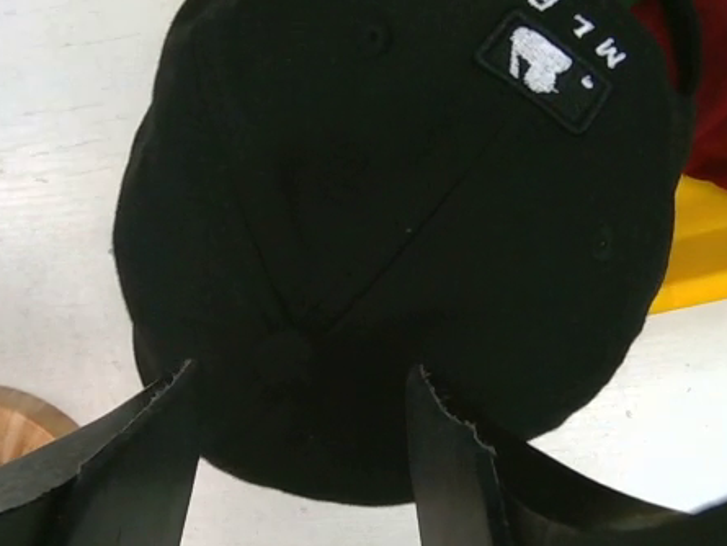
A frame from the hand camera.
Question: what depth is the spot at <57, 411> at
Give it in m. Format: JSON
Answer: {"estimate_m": 0.343}

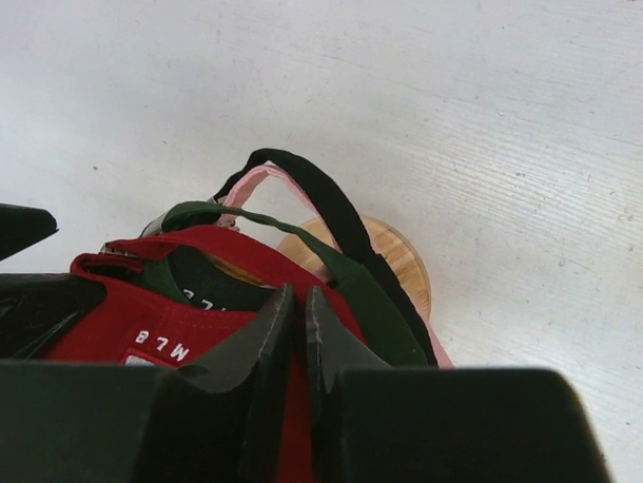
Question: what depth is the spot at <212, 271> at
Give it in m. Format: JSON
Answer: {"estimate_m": 0.170}

